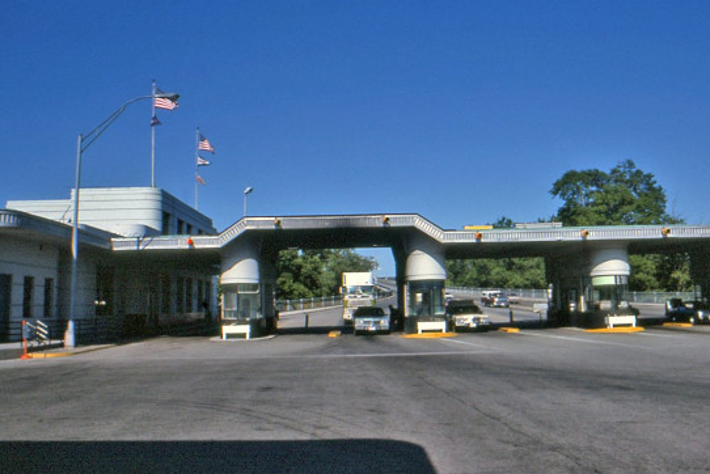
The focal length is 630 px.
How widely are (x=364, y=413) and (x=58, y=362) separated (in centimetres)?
1621

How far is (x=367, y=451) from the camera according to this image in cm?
728

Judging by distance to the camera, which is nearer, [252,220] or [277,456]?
[277,456]

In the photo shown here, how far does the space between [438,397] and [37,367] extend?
14657 mm

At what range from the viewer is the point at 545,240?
112 ft

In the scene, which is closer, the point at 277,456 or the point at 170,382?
the point at 277,456

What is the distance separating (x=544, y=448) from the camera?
7.11 metres

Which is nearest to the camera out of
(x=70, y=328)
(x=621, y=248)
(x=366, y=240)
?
(x=70, y=328)

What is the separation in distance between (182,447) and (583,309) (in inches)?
1295

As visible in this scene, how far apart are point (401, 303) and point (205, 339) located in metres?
12.3

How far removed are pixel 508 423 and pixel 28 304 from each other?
1054 inches

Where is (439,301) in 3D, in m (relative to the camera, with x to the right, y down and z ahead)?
(4.62, 3.54, 34.44)

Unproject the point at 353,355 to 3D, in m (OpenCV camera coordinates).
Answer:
(-0.06, 4.05, 21.62)

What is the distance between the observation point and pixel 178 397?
1200 cm

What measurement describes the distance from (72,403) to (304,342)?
1927 centimetres

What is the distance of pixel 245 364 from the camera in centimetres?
1905

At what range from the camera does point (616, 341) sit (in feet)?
82.5

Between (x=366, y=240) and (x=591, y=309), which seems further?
(x=366, y=240)

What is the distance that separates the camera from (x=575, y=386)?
39.3ft

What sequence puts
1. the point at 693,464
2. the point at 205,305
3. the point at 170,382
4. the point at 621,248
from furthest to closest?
the point at 205,305 > the point at 621,248 > the point at 170,382 > the point at 693,464

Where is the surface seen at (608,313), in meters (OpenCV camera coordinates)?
(13.46, 4.07, 33.34)

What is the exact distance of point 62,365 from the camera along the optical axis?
66.7 ft

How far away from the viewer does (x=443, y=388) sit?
1248cm
